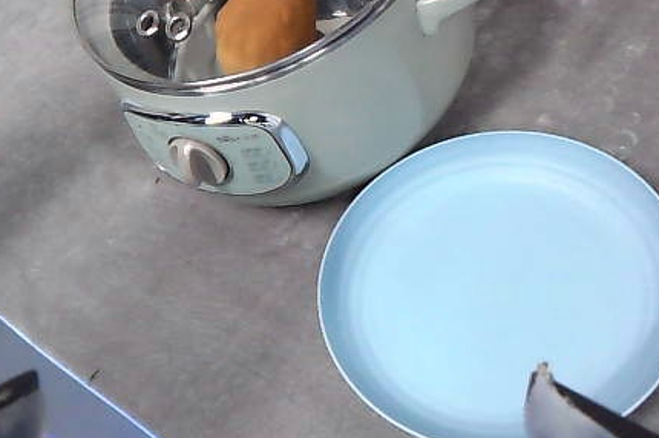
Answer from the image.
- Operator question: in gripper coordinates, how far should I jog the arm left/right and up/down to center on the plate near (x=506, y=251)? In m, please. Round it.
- 0.13 meters right, 0.07 meters down
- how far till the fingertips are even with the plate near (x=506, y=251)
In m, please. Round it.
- 0.27 meters
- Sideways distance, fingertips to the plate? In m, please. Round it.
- 0.13 meters right
